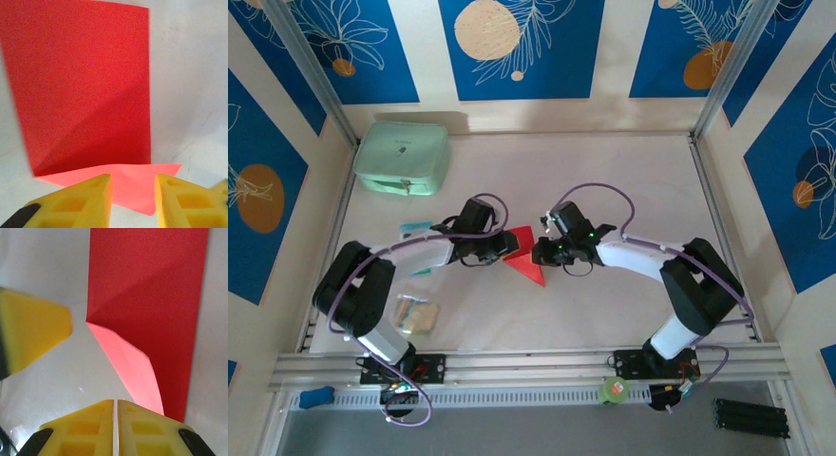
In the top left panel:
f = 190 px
### Approach-axis distance from fingertips to the paper at [80, 85], please.
Approximately 0.047 m.

### I'm trying to aim at the paper at [80, 85] — tell me the sideways and up/down shift.
That's 0.034 m left and 0.036 m up.

